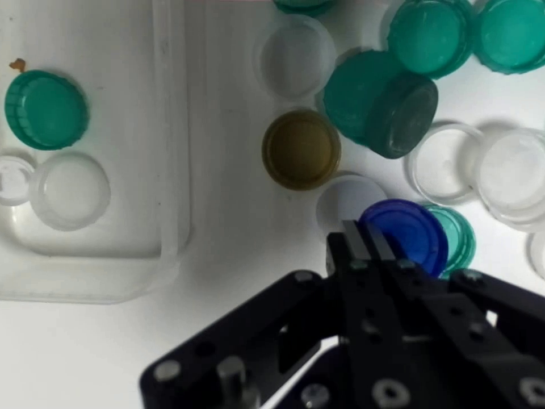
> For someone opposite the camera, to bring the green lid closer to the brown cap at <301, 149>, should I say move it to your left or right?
left
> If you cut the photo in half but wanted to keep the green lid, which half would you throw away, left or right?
right
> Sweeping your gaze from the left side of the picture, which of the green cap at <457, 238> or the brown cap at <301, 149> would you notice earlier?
the brown cap
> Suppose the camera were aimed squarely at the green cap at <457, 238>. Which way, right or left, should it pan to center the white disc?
left
